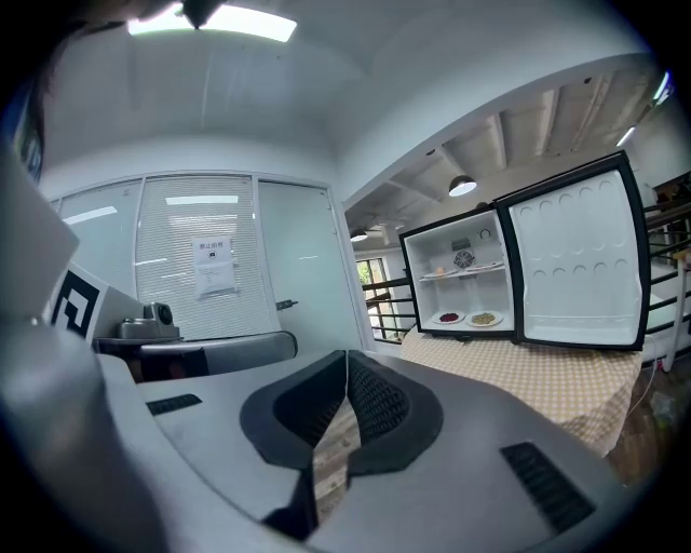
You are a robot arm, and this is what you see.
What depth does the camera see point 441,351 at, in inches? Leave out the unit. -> 21.3
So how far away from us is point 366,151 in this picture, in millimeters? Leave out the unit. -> 1718
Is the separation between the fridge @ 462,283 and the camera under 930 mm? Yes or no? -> Yes.
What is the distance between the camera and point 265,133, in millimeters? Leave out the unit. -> 1580
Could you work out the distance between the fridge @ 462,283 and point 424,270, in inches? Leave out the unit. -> 7.9
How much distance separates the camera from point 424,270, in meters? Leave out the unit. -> 0.752
